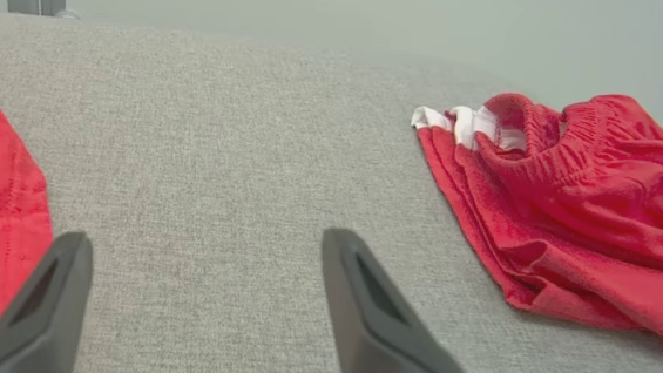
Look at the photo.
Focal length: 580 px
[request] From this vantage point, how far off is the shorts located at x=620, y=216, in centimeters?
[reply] About 28.4 cm
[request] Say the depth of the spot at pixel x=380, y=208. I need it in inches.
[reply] About 11.3 in
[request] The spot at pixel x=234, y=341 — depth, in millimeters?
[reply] About 201 mm
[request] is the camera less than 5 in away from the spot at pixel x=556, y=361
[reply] No
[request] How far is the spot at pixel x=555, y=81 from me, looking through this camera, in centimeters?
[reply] About 90.8 cm
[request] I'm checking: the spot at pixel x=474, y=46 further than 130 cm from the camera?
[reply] No
